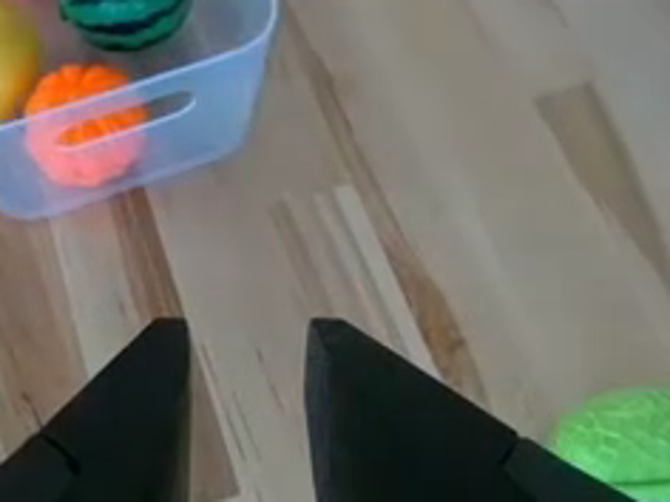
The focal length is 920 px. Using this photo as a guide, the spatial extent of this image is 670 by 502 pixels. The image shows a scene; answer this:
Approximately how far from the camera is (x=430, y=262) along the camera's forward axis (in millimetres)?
396

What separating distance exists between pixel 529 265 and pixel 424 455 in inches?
13.09

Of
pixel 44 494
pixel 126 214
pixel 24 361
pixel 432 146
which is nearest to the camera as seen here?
pixel 44 494

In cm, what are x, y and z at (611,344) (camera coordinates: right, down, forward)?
(10.7, 3.6, 38.8)

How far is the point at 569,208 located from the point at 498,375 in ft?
0.280

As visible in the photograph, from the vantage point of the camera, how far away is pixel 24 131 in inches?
12.74

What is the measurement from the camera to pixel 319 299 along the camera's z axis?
0.383 metres

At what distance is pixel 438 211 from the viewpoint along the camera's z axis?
1.339 ft

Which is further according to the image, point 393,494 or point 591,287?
point 591,287

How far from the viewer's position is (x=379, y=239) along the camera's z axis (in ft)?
1.307

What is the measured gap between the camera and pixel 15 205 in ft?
1.208

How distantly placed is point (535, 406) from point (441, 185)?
0.334ft

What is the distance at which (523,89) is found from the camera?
0.442 meters

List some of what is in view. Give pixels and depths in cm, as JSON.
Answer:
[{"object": "tupperware", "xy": [217, 72], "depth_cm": 34.3}]

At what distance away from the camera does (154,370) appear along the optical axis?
0.089 m

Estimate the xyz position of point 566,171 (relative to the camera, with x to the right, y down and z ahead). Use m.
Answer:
(0.099, -0.035, 0.424)

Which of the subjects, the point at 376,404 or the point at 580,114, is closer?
the point at 376,404

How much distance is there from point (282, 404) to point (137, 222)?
100mm
